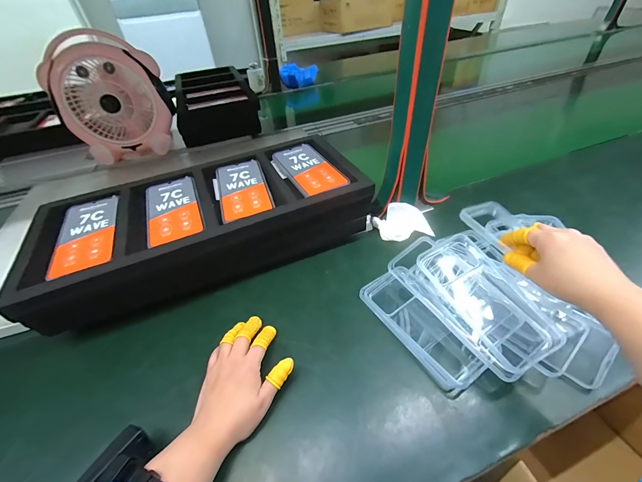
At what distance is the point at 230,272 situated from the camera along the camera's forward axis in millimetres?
439

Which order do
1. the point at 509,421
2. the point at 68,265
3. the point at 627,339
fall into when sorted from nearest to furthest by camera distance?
the point at 627,339
the point at 509,421
the point at 68,265

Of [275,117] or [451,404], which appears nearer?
[451,404]

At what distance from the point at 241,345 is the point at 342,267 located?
0.646 ft

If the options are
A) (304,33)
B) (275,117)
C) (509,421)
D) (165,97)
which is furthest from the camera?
(304,33)

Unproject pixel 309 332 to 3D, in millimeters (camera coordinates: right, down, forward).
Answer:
(-16, 124, 389)

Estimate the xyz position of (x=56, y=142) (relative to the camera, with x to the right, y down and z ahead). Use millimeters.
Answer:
(-832, -310, 905)

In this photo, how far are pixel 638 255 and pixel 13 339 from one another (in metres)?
0.951

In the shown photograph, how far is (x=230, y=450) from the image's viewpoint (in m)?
0.290

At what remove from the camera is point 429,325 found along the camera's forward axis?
0.388 meters

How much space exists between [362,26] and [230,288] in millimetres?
2151

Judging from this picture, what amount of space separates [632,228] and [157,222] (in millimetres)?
777

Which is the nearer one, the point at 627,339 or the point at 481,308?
the point at 627,339

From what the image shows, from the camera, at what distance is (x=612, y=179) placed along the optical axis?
1.955ft

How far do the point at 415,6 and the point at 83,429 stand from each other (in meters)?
0.620

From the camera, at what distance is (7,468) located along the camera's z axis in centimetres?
29.8

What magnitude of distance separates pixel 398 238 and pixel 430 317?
0.154 meters

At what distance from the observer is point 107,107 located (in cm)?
68.9

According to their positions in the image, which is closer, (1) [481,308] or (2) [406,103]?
(1) [481,308]

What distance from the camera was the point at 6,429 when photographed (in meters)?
0.331

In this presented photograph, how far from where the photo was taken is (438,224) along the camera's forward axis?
564 mm

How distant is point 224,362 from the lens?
0.340 m

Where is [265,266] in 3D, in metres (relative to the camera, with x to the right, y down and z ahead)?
(-0.088, 0.041, 0.460)
